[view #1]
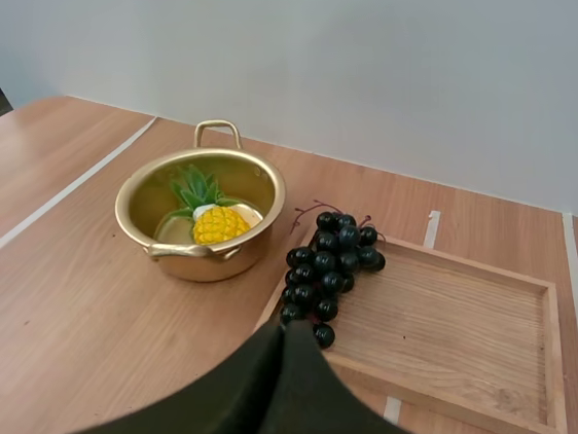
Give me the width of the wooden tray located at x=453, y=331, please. 20.1 centimetres
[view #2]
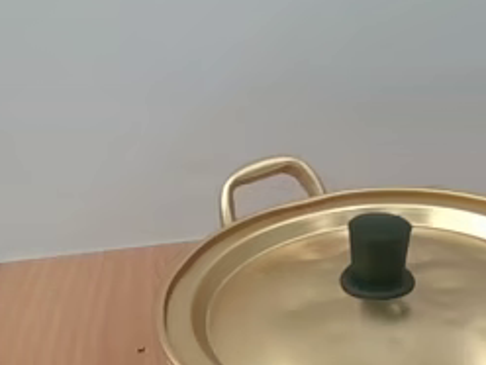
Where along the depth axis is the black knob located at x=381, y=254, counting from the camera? 27.1 centimetres
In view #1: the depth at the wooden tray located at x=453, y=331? 37.5 centimetres
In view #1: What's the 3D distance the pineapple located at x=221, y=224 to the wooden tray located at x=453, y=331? 24.5 centimetres
